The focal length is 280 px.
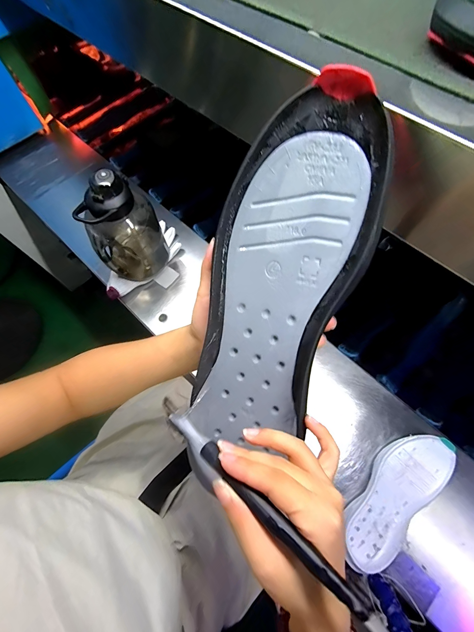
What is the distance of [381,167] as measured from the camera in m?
0.202

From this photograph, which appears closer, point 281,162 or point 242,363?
point 281,162

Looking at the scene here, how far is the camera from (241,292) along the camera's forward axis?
25.8 centimetres

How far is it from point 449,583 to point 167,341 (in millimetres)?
543

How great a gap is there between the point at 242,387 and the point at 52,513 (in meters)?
0.173

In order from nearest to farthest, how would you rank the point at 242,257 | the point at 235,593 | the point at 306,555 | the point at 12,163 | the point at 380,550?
the point at 306,555, the point at 242,257, the point at 235,593, the point at 380,550, the point at 12,163

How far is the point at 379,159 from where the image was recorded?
202 millimetres

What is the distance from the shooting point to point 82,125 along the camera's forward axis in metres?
0.963

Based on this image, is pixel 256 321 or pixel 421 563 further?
pixel 421 563

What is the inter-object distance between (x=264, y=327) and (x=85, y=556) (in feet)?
0.709

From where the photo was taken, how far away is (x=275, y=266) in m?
0.248

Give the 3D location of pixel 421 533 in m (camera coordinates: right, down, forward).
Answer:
(0.288, 0.340, 0.438)

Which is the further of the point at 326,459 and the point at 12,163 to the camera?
the point at 12,163

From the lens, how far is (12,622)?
14.3cm

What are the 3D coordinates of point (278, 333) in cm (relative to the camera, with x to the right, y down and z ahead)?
(3.7, 1.6, 25.0)

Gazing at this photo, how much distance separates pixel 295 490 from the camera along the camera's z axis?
17.5 cm

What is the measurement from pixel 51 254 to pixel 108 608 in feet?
3.800

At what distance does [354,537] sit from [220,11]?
660mm

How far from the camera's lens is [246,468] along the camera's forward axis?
0.188m

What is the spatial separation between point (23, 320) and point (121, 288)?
103.2 cm

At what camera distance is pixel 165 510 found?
326 millimetres

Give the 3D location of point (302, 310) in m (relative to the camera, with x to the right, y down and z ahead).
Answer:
(0.057, -0.004, 0.243)

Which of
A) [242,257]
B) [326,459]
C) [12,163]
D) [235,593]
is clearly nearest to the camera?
[326,459]
